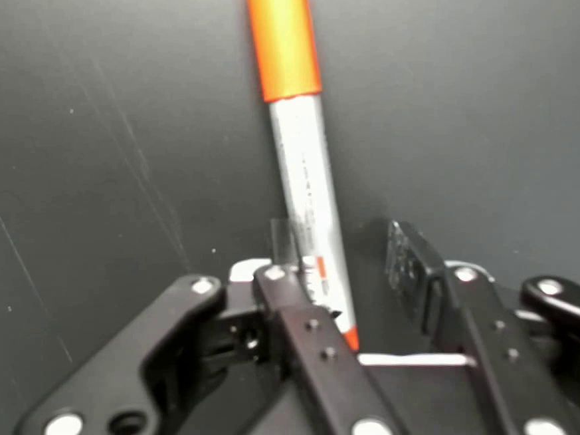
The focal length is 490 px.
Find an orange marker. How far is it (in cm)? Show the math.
Location: (281, 21)
Opposite edges: (278, 157), (326, 149)
Apparent size = sqrt((326 - 278)^2 + (157 - 149)^2) = 49 px
Physical size: about 1.6 cm
Depth = focal length * physical size / apparent size = 490 * 1.6 / 49 = 16.0 cm
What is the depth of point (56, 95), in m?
0.174
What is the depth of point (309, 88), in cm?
15.3
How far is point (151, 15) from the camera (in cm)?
16.8
